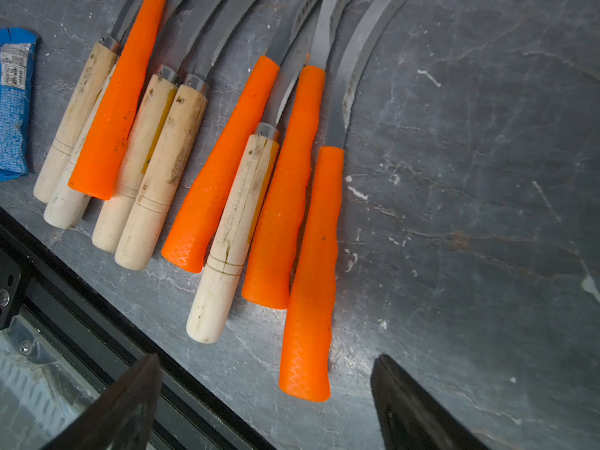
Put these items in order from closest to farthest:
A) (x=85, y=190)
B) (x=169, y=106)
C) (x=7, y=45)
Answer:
(x=85, y=190) < (x=169, y=106) < (x=7, y=45)

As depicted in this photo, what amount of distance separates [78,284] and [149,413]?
0.206 m

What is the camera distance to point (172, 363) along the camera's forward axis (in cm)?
19.6

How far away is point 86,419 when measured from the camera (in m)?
0.058

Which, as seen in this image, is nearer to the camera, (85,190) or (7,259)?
(85,190)

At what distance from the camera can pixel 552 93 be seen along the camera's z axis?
0.153 m

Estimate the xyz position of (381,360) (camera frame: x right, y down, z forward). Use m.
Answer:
(0.028, 0.045, 0.096)

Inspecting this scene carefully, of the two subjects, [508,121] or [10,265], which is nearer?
[508,121]

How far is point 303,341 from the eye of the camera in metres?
0.157

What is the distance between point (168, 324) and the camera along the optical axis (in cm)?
19.4

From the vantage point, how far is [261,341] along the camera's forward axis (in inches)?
7.20

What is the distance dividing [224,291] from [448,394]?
145 mm

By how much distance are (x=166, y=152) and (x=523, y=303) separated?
23.1 cm

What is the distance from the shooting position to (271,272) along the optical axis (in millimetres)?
160

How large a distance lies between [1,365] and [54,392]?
0.075 metres

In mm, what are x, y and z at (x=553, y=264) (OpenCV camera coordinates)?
(134, 20, 155)

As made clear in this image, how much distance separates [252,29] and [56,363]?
0.312 meters

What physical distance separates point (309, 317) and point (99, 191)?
15.8 centimetres

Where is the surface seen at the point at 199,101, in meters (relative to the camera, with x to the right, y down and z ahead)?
(-0.070, -0.080, 0.171)

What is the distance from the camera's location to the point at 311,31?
0.169 meters

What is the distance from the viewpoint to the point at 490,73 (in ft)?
0.515

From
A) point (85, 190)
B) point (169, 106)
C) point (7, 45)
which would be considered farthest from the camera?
point (7, 45)
